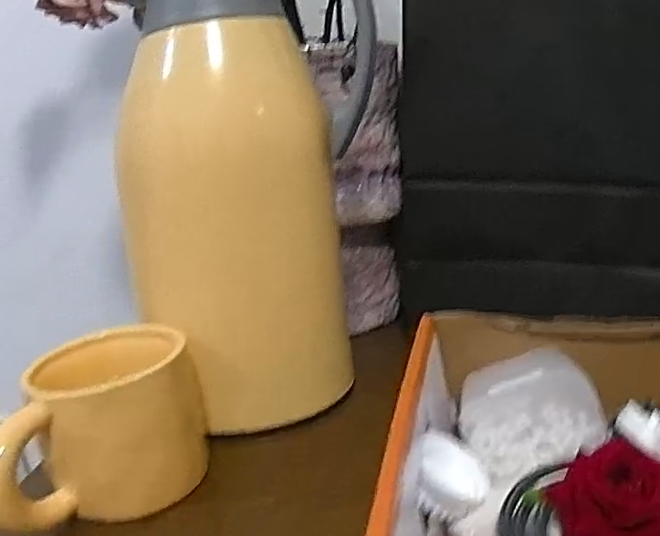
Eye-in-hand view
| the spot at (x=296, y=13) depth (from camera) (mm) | 437 |
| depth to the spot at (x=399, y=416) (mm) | 256 |
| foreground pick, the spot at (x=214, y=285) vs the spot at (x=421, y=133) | spot at (x=214, y=285) |
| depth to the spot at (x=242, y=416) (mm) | 399 |
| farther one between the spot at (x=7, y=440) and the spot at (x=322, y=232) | spot at (x=322, y=232) |
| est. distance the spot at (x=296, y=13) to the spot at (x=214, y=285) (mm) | 193 |
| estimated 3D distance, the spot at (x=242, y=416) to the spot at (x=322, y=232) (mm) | 121 |
